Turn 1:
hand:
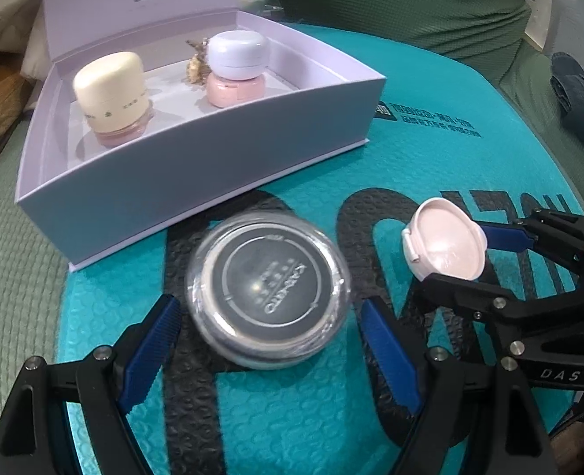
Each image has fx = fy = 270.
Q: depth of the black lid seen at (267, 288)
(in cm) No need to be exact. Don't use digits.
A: ten centimetres
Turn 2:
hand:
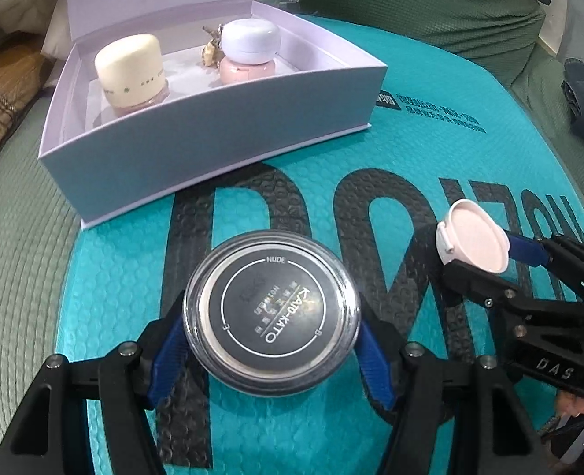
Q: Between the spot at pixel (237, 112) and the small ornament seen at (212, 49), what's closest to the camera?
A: the spot at pixel (237, 112)
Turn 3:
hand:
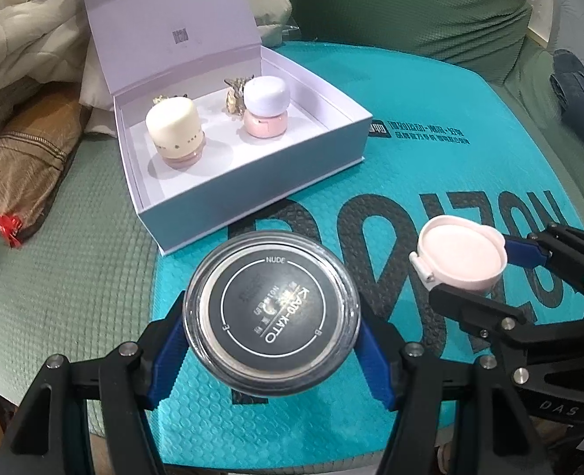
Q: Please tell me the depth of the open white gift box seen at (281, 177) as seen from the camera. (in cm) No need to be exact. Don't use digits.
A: twenty-two centimetres
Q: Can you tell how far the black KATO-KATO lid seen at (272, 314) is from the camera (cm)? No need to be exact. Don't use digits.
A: nine centimetres
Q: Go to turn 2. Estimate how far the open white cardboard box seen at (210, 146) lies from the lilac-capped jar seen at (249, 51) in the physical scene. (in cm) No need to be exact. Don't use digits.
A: ten centimetres
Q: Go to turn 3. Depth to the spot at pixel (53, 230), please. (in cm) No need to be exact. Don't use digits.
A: twenty-two centimetres
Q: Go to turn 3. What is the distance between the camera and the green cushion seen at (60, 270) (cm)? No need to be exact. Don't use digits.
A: twenty centimetres
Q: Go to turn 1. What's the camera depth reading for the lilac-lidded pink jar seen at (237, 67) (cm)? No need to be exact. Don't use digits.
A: sixteen centimetres
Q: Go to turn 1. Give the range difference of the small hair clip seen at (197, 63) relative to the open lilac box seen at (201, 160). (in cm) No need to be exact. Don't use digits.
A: eight centimetres
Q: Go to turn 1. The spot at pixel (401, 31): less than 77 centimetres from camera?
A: yes
